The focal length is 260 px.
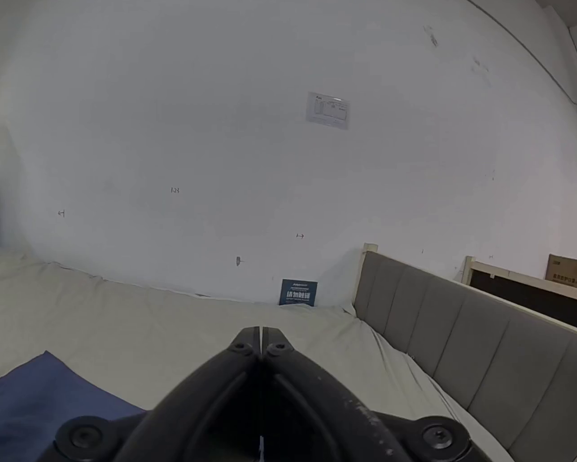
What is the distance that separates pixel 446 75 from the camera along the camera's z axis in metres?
1.290

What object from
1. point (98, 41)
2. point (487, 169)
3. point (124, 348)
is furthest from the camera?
point (487, 169)

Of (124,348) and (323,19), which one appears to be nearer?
(124,348)

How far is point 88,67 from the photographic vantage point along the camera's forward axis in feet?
2.942

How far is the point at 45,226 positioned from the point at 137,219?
0.603 m

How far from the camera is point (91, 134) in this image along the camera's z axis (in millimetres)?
959

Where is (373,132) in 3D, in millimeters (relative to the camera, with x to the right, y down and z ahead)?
(451, -507, 1227)

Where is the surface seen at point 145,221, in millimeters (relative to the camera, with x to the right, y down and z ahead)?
(-668, -42, 1063)

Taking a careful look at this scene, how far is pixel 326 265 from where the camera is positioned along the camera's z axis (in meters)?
1.246

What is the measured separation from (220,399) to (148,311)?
0.911 meters

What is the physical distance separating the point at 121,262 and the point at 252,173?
777mm

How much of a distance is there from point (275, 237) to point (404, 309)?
64.7cm

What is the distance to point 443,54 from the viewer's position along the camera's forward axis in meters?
1.276

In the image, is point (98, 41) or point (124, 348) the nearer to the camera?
point (124, 348)

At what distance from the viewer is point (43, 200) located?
0.932m

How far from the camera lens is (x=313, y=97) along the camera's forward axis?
3.778ft

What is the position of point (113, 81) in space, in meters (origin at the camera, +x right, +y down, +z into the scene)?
(-0.891, -0.770, 0.946)

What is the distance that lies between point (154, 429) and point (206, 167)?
3.794 ft

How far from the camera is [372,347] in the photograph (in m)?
0.782

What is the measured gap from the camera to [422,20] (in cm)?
122.4

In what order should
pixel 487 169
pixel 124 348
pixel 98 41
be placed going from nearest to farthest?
1. pixel 124 348
2. pixel 98 41
3. pixel 487 169

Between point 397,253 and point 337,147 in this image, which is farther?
point 397,253

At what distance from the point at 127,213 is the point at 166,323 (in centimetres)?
60.6
